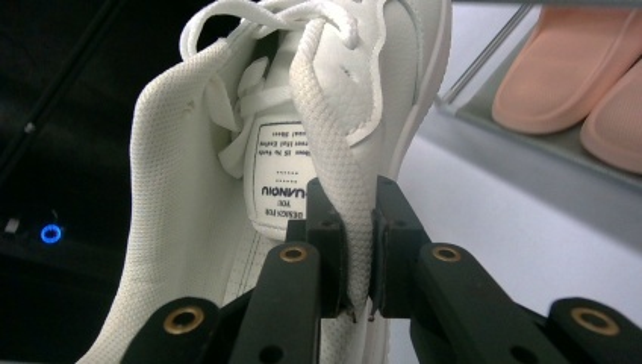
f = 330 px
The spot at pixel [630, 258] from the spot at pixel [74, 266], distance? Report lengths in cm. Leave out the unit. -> 153.0
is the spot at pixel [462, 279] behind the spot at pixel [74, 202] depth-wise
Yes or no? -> No
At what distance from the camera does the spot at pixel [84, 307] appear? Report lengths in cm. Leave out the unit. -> 129.1
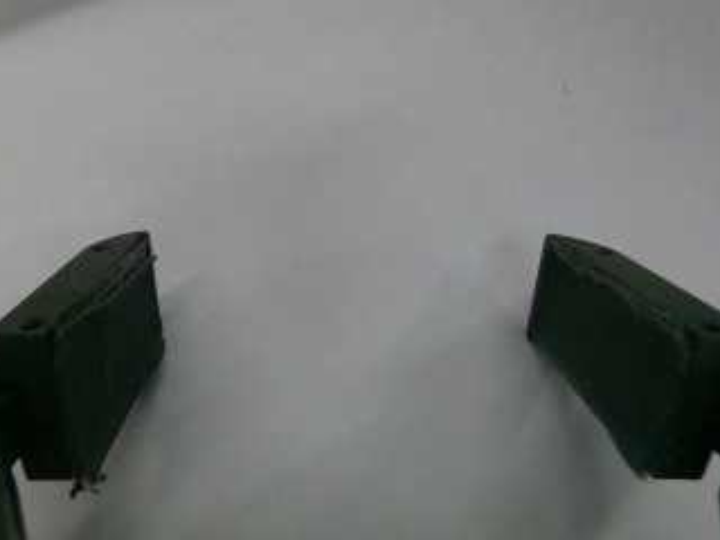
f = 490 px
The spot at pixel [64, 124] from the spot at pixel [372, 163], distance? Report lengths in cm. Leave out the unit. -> 8.4
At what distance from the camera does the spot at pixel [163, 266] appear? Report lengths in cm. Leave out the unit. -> 10.9
